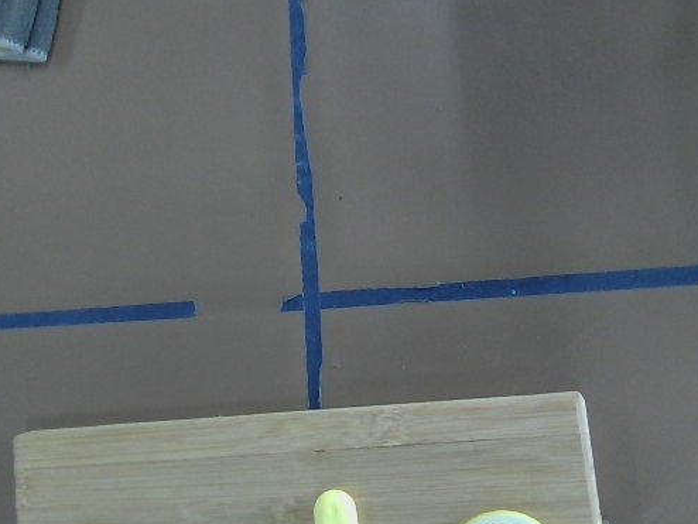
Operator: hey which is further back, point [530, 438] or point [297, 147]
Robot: point [297, 147]
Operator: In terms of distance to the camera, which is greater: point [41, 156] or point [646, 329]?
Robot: point [41, 156]
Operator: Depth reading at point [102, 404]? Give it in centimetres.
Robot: 41.3
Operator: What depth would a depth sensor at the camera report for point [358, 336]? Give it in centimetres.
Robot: 37.0
